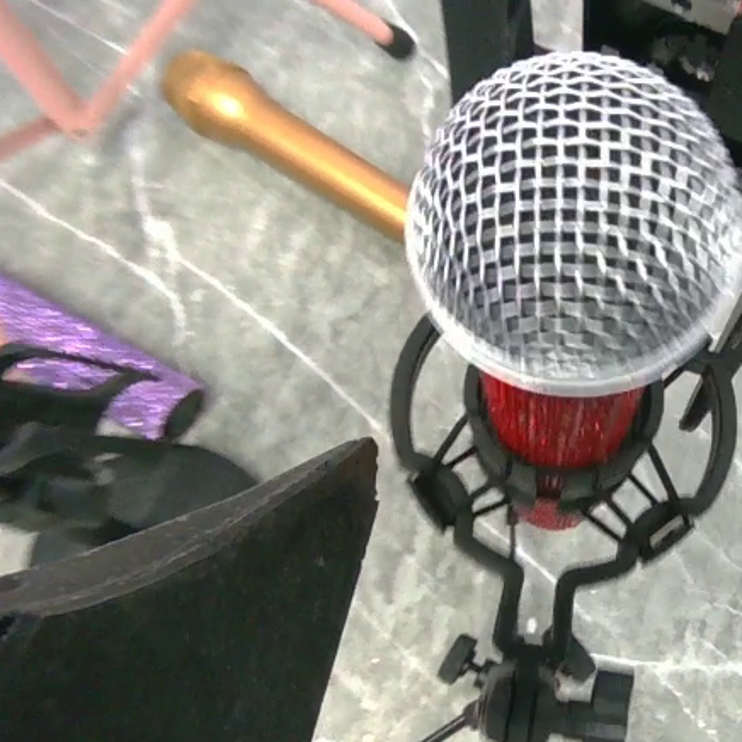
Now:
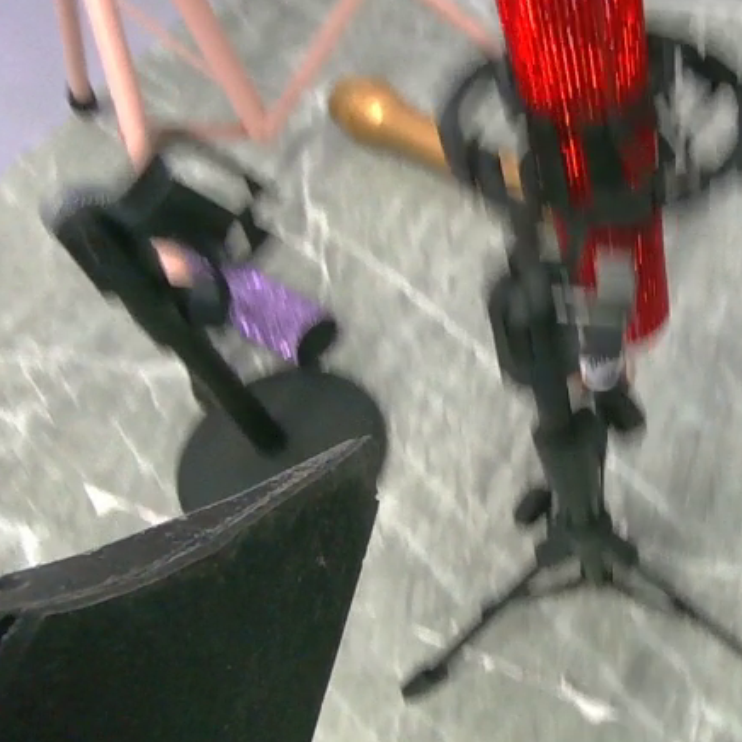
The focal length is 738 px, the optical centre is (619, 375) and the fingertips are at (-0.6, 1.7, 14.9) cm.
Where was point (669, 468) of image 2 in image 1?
[574, 558]
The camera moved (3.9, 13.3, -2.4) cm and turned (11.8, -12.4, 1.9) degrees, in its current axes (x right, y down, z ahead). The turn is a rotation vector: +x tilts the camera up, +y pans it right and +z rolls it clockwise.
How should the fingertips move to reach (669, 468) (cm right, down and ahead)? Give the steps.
Match in image 1: (574, 558)
Lens distortion: small
With the camera's turn undone = (574, 558) rotated by (-11.8, 12.4, -1.9) degrees = (747, 733)
Disparity in y = 733 - 468 = 265 px
Pixels from centre = 733 - 375 = 358 px
Depth = (focal length * move down - pixels from centre * move ahead) / disparity = (738 * 13.3 - 358 * (-2.4)) / 265 = (9815.4 - (-859.2)) / 265 = 10674.6 / 265 = 40.3 cm
Right of the camera = (x - centre x) * depth / focal length = (669 - 619) * 40.3 / 738 = 2.7 cm
Down from the camera = (y - centre y) * depth / focal length = (468 - 375) * 40.3 / 738 = 5.1 cm
Offset = (right, down, depth) - fingertips = (2.7, 5.1, 40.3) - (-0.6, 1.7, 14.9) = (3.3, 3.4, 25.4) cm
Between the fingers? no
